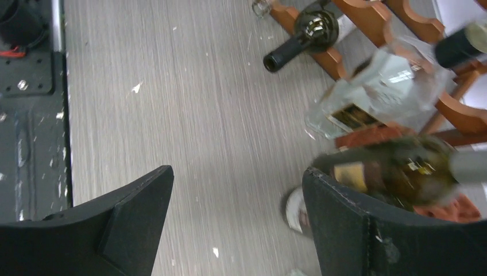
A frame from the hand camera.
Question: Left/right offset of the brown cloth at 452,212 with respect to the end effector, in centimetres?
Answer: About 32.8 cm right.

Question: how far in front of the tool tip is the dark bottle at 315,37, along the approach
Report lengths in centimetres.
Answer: About 27.6 cm.

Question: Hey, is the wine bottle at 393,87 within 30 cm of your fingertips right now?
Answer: Yes.

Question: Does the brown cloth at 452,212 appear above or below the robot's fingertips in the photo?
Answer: The brown cloth at 452,212 appears below the robot's fingertips in the photo.

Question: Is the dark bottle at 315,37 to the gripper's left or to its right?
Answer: Right, judging by the image.

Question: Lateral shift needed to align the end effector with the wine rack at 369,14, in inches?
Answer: Should be 6.6 in right.

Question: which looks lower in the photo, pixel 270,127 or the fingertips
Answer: In the photo, the fingertips appear lower than pixel 270,127.

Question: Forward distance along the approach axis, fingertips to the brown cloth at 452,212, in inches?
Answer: Roughly 2.9 in.

